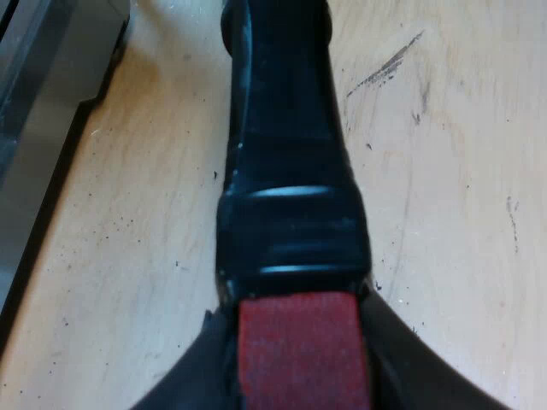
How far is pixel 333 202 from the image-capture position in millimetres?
95

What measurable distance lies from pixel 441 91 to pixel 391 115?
0.103 ft

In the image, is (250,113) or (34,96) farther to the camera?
(34,96)

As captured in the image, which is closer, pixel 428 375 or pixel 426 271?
pixel 428 375

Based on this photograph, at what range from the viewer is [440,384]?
0.08 meters

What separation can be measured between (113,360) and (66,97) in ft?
0.43

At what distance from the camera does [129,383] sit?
0.778 feet

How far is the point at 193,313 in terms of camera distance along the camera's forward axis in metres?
0.25

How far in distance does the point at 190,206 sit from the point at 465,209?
0.456 feet

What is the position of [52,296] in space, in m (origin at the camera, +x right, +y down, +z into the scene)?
(-0.112, 0.039, 0.256)

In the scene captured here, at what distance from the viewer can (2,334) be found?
250 mm

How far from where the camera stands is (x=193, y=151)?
282 millimetres

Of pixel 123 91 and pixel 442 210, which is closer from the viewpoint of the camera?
pixel 442 210

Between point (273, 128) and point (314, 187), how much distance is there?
0.052 feet

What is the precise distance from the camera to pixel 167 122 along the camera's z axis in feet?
0.95

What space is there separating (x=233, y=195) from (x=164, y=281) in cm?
17.1

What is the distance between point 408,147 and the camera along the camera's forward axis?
27.4cm

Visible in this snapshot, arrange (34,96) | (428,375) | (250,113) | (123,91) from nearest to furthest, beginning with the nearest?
(428,375), (250,113), (34,96), (123,91)

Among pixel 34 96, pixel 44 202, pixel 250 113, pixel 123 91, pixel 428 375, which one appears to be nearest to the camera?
pixel 428 375

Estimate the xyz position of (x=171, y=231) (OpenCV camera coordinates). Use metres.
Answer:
(-0.056, 0.007, 0.265)

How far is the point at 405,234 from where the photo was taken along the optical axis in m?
0.26

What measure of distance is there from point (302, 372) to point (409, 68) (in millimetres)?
248

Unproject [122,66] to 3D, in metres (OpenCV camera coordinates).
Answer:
(-0.093, -0.090, 0.308)
